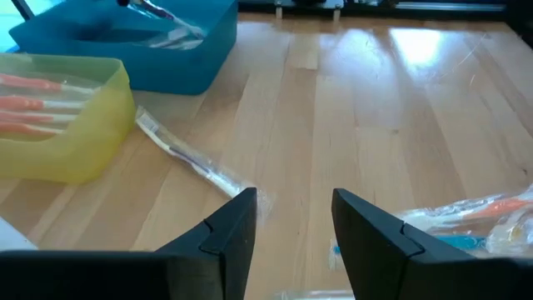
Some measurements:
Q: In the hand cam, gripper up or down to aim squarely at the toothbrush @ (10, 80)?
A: Up.
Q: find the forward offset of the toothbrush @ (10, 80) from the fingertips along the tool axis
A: 19.0cm.
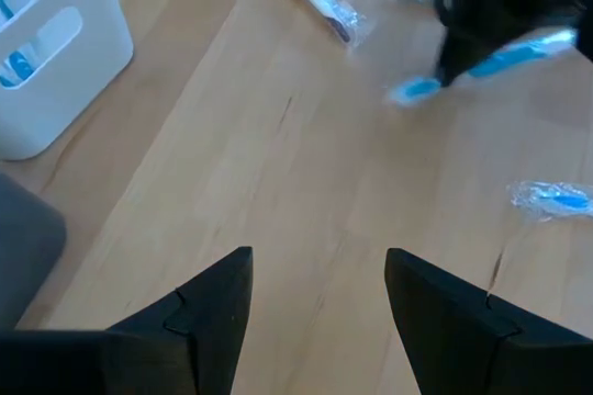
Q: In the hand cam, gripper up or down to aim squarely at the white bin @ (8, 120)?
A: Up.
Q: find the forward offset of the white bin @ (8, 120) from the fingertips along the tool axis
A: 10.3cm.
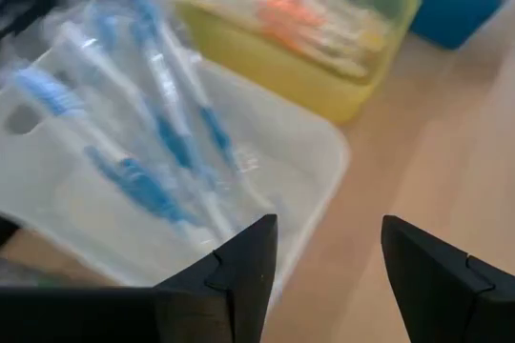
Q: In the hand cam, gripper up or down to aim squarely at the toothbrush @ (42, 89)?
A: Up.
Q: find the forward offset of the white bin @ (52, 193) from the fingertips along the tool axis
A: 11.2cm.
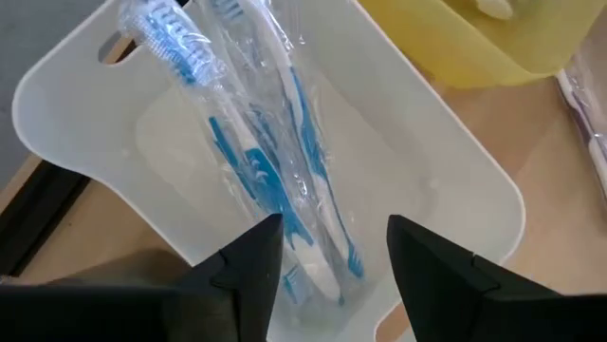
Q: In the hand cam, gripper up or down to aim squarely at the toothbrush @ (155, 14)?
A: Up.
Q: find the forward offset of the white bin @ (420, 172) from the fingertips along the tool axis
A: 10.5cm.
